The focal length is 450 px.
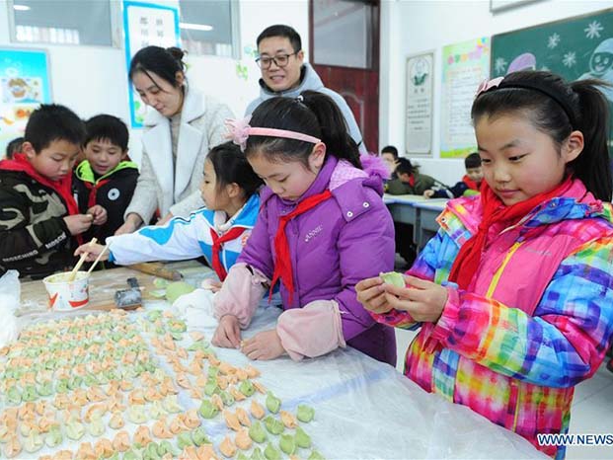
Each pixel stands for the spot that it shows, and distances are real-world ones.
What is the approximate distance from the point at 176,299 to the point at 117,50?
3.62 meters

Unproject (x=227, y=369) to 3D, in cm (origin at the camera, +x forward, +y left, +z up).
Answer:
(96, 17, -30)

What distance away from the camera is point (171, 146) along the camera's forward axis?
204 cm

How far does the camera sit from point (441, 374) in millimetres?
920

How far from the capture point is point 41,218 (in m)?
1.72

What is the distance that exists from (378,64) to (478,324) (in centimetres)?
579

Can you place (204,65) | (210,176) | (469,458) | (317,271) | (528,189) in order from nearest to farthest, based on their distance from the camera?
(469,458) < (528,189) < (317,271) < (210,176) < (204,65)

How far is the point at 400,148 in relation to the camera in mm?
6010

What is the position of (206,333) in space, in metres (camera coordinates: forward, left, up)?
(1.17, 0.26, -0.27)

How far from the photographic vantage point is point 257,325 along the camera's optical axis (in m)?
1.21

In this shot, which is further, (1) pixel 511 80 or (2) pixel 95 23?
(2) pixel 95 23

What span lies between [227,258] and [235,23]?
13.0ft

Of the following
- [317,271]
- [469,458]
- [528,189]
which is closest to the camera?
[469,458]

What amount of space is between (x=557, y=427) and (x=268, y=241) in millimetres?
795

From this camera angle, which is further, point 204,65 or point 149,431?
point 204,65

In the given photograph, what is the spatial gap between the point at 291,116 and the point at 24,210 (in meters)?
1.18

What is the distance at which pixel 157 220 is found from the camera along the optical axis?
2302mm

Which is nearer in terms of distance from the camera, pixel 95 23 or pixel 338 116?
pixel 338 116

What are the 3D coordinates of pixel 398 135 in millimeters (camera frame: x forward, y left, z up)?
(6006, -1225, 1256)

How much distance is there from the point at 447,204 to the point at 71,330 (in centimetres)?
100

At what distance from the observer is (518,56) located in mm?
4478

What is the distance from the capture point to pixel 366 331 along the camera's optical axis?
1238 millimetres

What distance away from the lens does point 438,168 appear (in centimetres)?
546
